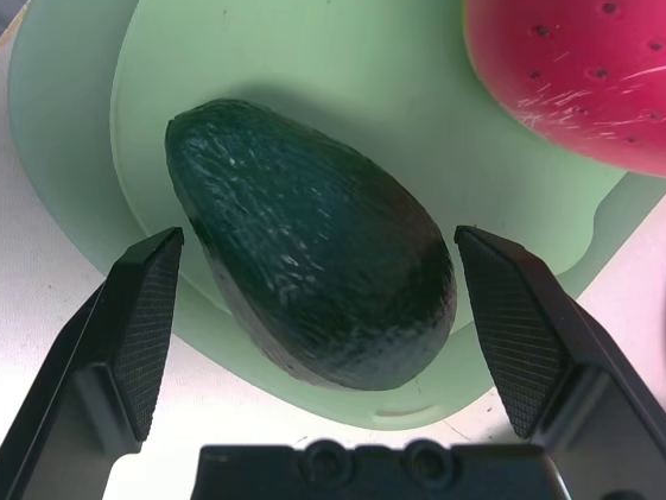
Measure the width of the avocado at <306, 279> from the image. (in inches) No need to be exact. 2
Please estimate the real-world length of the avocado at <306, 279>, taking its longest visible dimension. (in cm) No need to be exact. 8
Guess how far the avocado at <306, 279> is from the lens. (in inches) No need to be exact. 4
